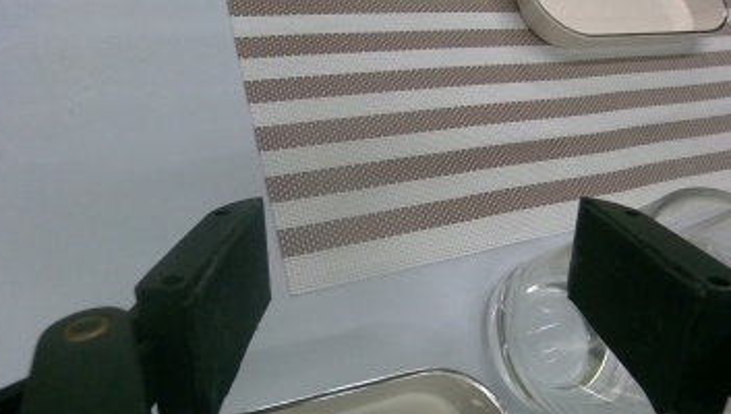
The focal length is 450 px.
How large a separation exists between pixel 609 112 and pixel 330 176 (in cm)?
16.5

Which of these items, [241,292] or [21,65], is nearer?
[241,292]

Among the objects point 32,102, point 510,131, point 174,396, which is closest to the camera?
point 174,396

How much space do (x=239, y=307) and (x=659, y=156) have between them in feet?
0.823

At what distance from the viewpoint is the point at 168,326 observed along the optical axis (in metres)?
0.067

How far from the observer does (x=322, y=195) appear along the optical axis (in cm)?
18.6

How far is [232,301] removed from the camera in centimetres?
8.1

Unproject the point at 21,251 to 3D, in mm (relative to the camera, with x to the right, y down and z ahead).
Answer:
(-115, 15, 152)

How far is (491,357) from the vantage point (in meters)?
0.182

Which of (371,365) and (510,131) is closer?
(371,365)

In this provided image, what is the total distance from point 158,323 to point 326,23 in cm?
18.1

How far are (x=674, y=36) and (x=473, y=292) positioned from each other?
203mm

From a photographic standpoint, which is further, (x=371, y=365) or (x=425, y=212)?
(x=425, y=212)

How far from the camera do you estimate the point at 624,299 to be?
0.083m

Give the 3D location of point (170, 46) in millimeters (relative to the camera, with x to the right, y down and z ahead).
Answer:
(-82, -68, 190)

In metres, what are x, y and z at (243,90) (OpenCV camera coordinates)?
(-0.052, -0.050, 0.192)

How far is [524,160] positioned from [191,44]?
162 millimetres

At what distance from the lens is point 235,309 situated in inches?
3.20

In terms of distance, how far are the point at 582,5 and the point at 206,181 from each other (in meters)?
0.242

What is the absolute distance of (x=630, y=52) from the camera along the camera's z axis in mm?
263

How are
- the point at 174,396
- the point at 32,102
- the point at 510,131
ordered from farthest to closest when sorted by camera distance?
the point at 510,131, the point at 32,102, the point at 174,396

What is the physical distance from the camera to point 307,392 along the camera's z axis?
6.34 inches

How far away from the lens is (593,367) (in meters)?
0.191
